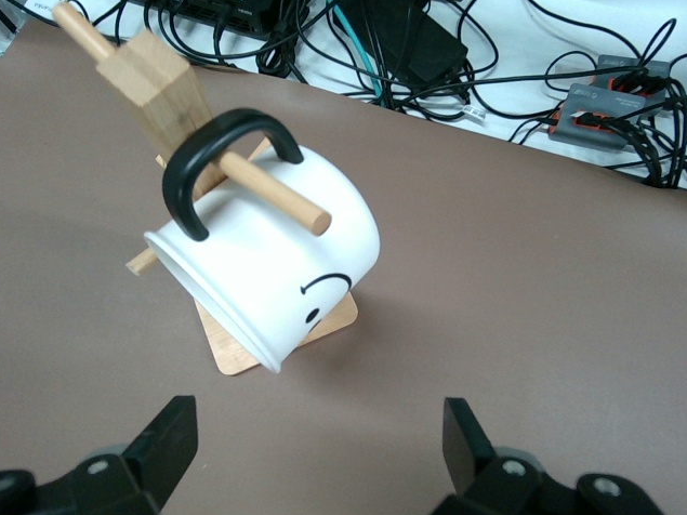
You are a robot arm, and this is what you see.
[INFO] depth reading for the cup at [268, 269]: 17.6 cm.
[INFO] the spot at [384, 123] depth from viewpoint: 53.9 cm.
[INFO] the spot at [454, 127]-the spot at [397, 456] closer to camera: The spot at [397, 456].
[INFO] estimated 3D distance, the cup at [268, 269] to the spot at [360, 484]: 33.3 cm.
